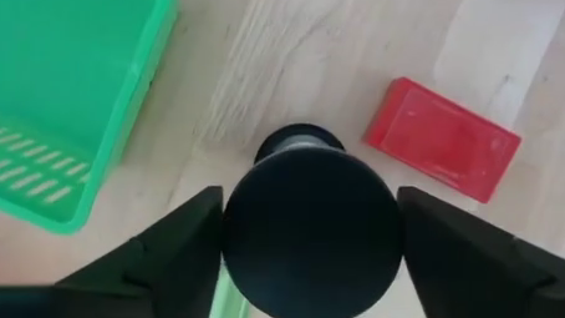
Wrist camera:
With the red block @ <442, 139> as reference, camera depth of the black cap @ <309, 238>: closer.
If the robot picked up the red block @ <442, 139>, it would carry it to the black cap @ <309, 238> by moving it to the left in the frame.
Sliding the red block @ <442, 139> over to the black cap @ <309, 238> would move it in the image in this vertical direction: down.
